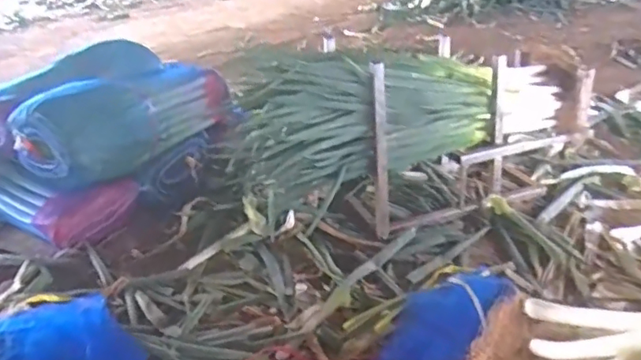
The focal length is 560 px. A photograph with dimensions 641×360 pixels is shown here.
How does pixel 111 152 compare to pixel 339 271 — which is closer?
pixel 339 271

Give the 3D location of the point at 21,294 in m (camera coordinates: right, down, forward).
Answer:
(-0.684, 0.261, 1.283)

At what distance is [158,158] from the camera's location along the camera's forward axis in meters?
1.58

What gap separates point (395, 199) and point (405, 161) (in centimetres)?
17.1

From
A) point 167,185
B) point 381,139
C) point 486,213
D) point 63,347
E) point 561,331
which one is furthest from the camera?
point 167,185

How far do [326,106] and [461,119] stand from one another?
13.22 inches

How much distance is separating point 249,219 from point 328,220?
20.4 centimetres

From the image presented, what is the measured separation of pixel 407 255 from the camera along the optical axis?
1.28 metres

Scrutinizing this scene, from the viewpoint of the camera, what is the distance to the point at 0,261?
1387 millimetres

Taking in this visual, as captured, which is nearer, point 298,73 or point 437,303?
point 437,303

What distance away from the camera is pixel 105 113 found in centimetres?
142.2

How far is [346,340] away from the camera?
106.2 cm

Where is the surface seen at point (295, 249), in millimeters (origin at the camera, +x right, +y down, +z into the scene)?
(-59, 164, 1331)

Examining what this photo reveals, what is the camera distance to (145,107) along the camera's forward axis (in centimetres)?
149.9

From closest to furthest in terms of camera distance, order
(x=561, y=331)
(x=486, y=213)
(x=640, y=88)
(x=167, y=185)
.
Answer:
(x=561, y=331) < (x=486, y=213) < (x=167, y=185) < (x=640, y=88)

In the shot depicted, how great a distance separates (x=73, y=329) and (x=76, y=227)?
0.46 meters

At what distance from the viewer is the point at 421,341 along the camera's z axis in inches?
39.95

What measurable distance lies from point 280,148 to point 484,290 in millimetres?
518

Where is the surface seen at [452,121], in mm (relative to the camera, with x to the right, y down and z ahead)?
(309, -136, 1311)

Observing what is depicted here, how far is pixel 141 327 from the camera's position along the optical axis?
113.9 cm

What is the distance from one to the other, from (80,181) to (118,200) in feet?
0.37

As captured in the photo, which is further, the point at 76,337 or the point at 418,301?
the point at 418,301

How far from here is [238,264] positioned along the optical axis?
132.8 centimetres
